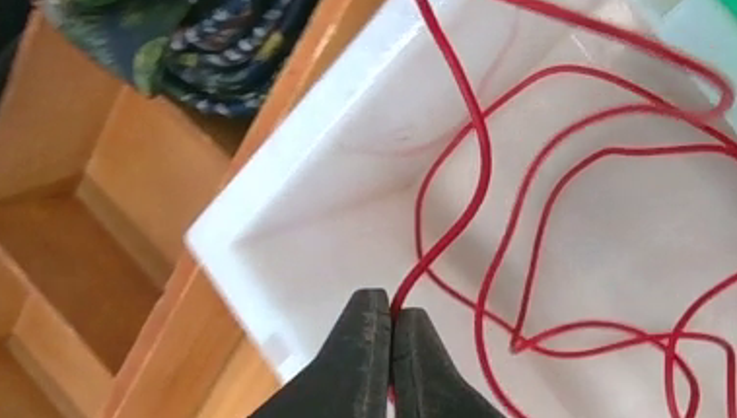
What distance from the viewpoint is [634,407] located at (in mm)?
226

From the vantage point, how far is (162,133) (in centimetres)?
29.3

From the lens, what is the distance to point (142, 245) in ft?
1.005

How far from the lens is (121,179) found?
30.7cm

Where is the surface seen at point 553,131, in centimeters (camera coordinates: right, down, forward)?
(4.9, -2.1, 22.3)

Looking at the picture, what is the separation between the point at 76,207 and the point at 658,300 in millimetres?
208

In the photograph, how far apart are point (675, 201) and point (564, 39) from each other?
50mm

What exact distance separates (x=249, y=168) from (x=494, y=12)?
0.202 feet

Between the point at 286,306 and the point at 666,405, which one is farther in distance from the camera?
the point at 666,405

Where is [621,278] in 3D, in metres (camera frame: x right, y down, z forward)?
(0.067, 0.019, 0.221)

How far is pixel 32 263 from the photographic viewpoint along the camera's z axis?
27.9cm

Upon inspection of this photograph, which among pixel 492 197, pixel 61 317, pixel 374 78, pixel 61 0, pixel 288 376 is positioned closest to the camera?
pixel 374 78

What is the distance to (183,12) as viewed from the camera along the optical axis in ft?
0.690

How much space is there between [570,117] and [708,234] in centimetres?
4.6

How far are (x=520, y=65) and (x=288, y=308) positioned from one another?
3.28 inches

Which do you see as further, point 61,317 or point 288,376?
point 61,317

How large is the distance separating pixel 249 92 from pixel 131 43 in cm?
3.2

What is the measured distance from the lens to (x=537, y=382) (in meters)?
0.236

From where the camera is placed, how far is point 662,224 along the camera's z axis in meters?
0.213

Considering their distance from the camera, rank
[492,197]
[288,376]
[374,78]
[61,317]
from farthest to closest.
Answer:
[61,317] → [492,197] → [288,376] → [374,78]

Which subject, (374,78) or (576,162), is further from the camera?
(576,162)

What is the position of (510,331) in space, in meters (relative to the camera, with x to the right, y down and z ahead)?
(0.041, 0.035, 0.238)

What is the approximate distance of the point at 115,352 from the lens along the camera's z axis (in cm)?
26.6
